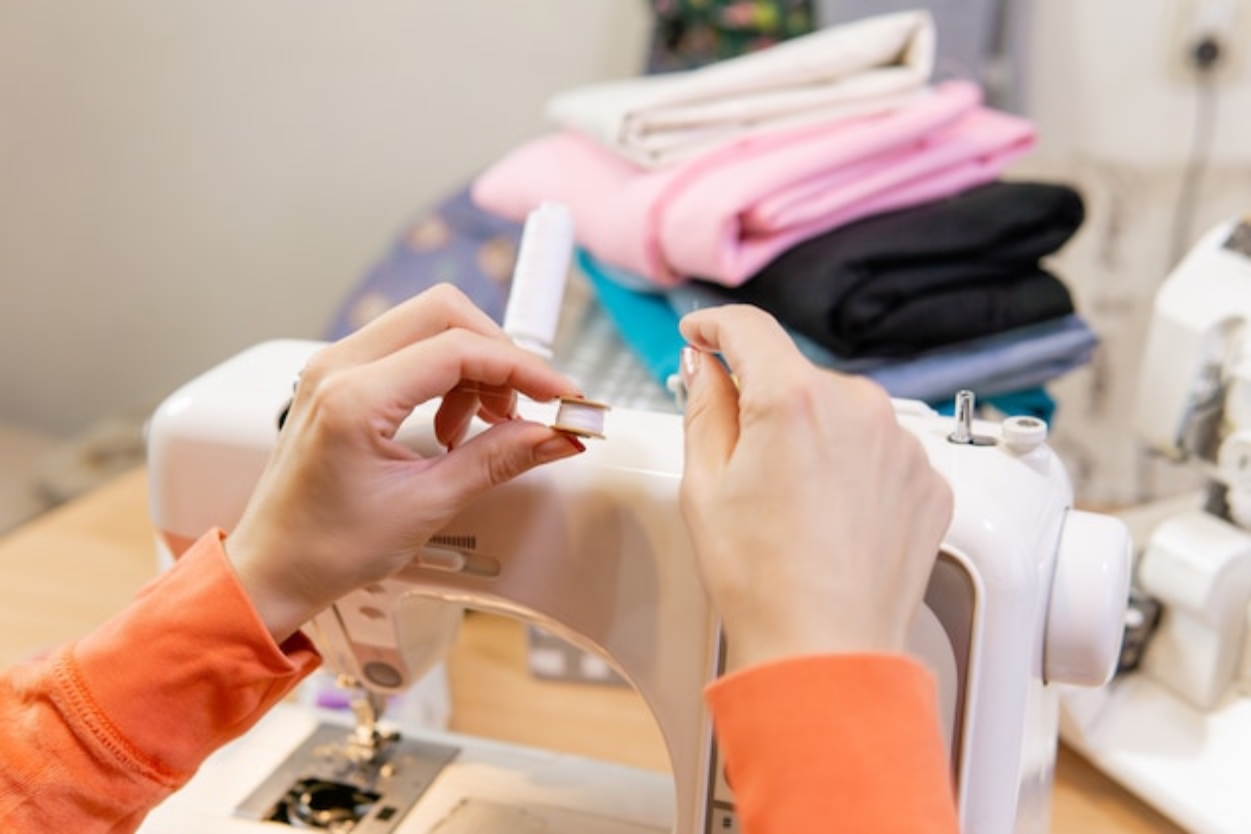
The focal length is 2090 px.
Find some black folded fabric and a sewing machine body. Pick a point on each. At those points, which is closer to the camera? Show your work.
Black folded fabric: pixel (926, 271), depth ≈ 103.6 cm
Sewing machine body: pixel (658, 607), depth ≈ 78.2 cm
Depths: 78.2 < 103.6
Closer: sewing machine body
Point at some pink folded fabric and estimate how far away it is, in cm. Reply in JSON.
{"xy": [756, 187], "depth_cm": 101.9}
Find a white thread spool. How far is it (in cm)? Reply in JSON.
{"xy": [540, 279], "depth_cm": 85.2}
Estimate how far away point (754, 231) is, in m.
1.035
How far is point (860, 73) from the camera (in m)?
1.098
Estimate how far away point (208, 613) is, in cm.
76.5
